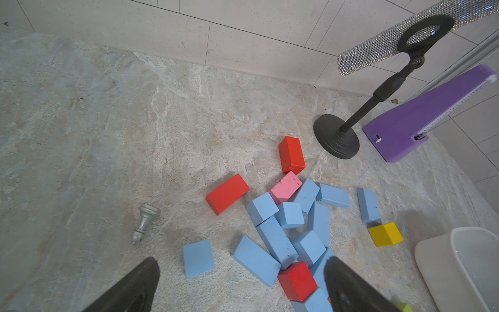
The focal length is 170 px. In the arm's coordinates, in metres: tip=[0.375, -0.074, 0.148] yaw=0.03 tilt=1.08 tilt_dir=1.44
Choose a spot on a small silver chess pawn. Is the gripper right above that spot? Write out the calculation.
Small silver chess pawn: at (149, 212)
Where the gripper would land: (207, 275)
Error right in the picture ≈ -0.074 m
Error up in the picture ≈ 0.054 m
Picture right, in the arm's axes = (cos(yaw), sin(yaw)) = (cos(0.03), sin(0.03)) = (1.000, 0.030)
Picture up, in the arm's axes = (-sin(yaw), cos(yaw)) = (-0.030, 1.000)
Move = error right * picture right + error up * picture up = -0.074 * (1.000, 0.030) + 0.054 * (-0.030, 1.000) = (-0.076, 0.052) m
Target = tip + move = (0.375, -0.074) + (-0.076, 0.052) = (0.299, -0.022) m
Distance to move = sqrt((-0.076)^2 + 0.052^2) = 0.092 m
Lined up (within 0.02 m)? 0.092 >= 0.02, so no
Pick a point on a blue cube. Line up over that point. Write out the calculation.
Blue cube: at (198, 255)
Where the gripper would land: (207, 275)
Error right in the picture ≈ -0.017 m
Error up in the picture ≈ 0.016 m
Picture right, in the arm's axes = (cos(yaw), sin(yaw)) = (cos(0.03), sin(0.03)) = (1.000, 0.030)
Picture up, in the arm's axes = (-sin(yaw), cos(yaw)) = (-0.030, 1.000)
Move = error right * picture right + error up * picture up = -0.017 * (1.000, 0.030) + 0.016 * (-0.030, 1.000) = (-0.017, 0.015) m
Target = tip + move = (0.375, -0.074) + (-0.017, 0.015) = (0.358, -0.059) m
Distance to move = sqrt((-0.017)^2 + 0.015^2) = 0.023 m
Lined up before moving (within 0.02 m)? 0.023 >= 0.02, so no
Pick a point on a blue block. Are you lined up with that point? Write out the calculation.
Blue block: at (252, 257)
Where the gripper would land: (207, 275)
Error right in the picture ≈ 0.050 m
Error up in the picture ≈ 0.019 m
Picture right, in the arm's axes = (cos(yaw), sin(yaw)) = (cos(0.03), sin(0.03)) = (1.000, 0.030)
Picture up, in the arm's axes = (-sin(yaw), cos(yaw)) = (-0.030, 1.000)
Move = error right * picture right + error up * picture up = 0.050 * (1.000, 0.030) + 0.019 * (-0.030, 1.000) = (0.049, 0.021) m
Target = tip + move = (0.375, -0.074) + (0.049, 0.021) = (0.424, -0.053) m
Distance to move = sqrt(0.049^2 + 0.021^2) = 0.053 m
Lined up (within 0.02 m)? 0.053 >= 0.02, so no
